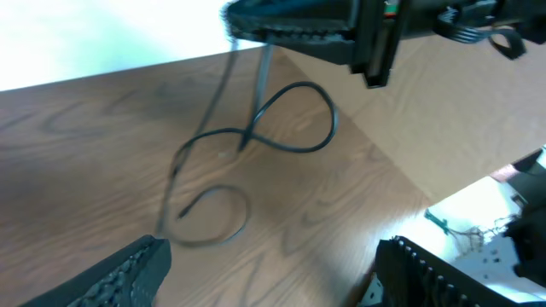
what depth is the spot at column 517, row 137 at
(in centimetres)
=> The spot at column 517, row 137 sits about 71.4cm away.
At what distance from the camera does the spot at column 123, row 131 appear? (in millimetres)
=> 568mm.
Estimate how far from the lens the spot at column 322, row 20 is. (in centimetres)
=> Estimated at 14.9cm.
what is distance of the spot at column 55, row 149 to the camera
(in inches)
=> Estimated at 19.2in.
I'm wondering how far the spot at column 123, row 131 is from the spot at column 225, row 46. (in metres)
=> Close to 0.444m.
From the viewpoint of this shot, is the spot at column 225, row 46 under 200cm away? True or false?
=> true
